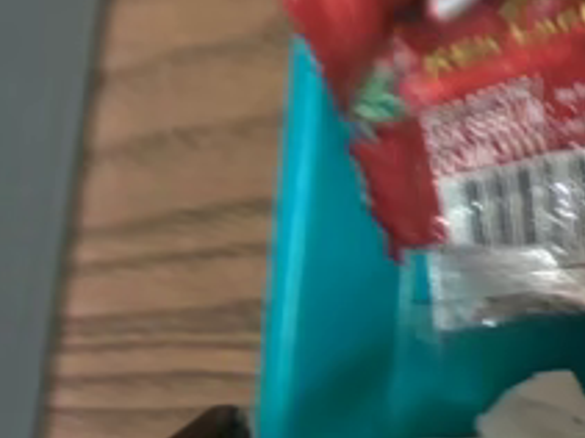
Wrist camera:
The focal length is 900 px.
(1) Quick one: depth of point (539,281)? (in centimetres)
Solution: 12.9
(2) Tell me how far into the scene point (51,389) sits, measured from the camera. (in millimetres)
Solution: 179
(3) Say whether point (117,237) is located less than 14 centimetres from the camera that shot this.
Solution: no
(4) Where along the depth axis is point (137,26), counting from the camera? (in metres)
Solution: 0.177
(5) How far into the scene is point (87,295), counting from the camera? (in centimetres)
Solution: 17.8
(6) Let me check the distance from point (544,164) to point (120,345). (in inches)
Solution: 3.5
